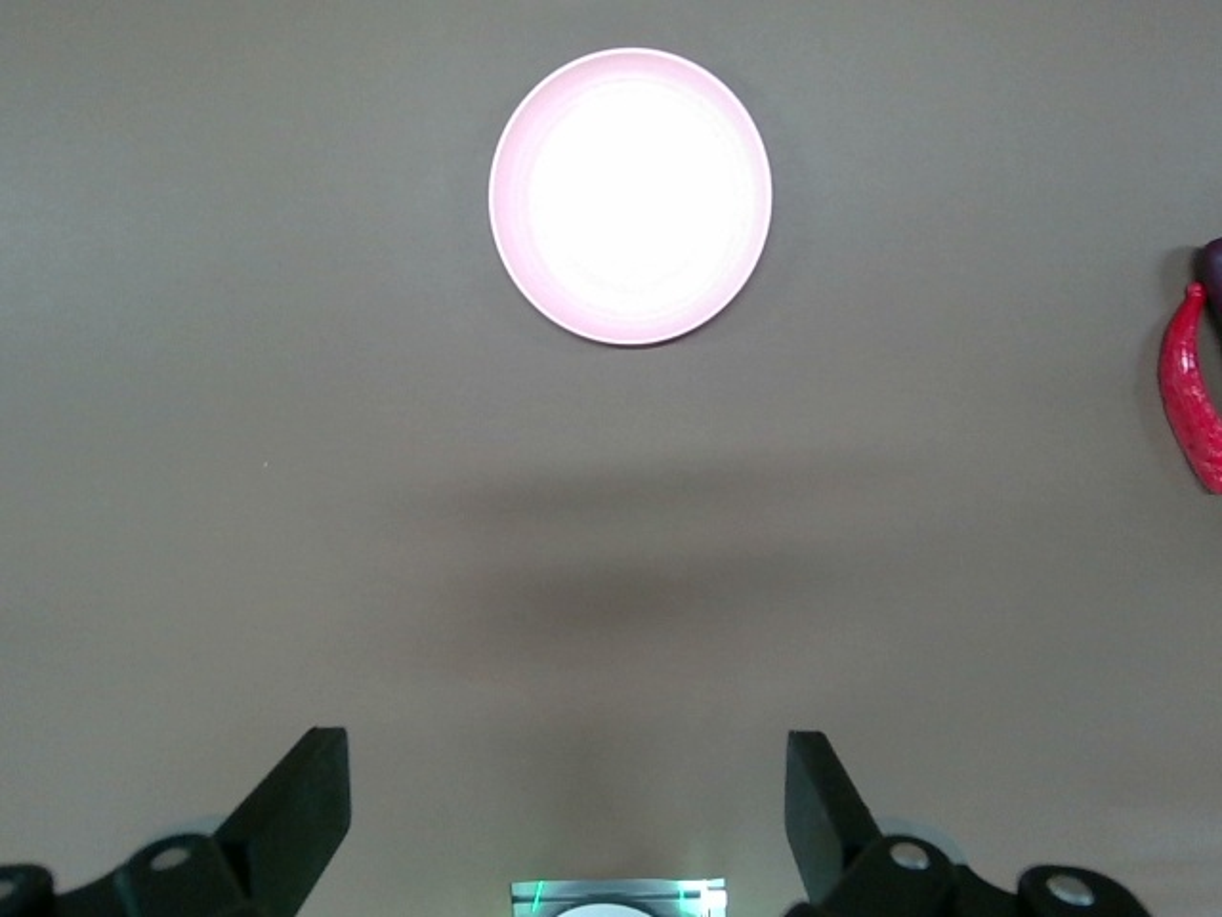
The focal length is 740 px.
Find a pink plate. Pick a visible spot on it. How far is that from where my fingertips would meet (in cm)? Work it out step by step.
Where the fingertips would meet: at (570, 746), depth ≈ 16.4 cm
Pink plate: at (631, 190), depth ≈ 52.9 cm
Forward = object depth - fingertip depth = 52.9 - 16.4 = 36.5 cm
Right of the fingertips ≈ 2.0 cm
Down from the fingertips ≈ -26.0 cm
Straight-line distance = √(forward² + right² + down²) = √(36.5² + 2.0² + (-26.0)²) = 44.9 cm
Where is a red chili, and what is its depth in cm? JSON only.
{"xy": [1194, 419], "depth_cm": 53.2}
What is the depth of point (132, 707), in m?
0.64
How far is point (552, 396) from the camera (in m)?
0.57
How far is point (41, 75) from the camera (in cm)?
53.4
